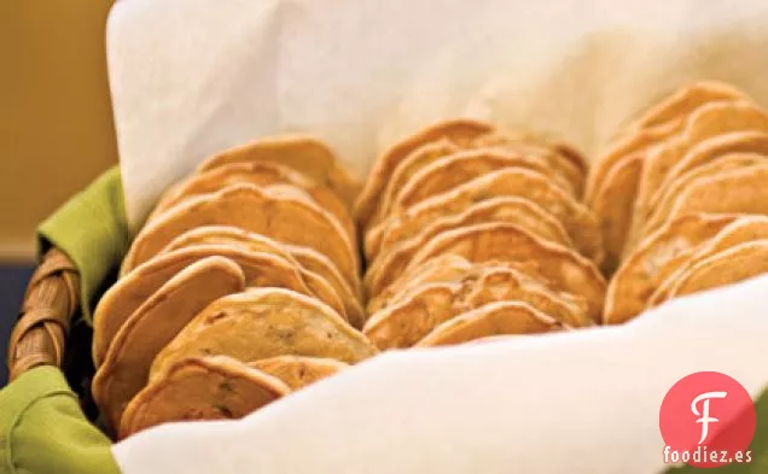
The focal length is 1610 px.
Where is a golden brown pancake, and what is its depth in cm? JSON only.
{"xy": [175, 264], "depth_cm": 54.8}
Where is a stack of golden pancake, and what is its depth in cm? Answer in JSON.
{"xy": [234, 290], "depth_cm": 53.6}
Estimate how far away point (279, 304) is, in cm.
52.5
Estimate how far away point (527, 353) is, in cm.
45.7
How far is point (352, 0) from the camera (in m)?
0.646
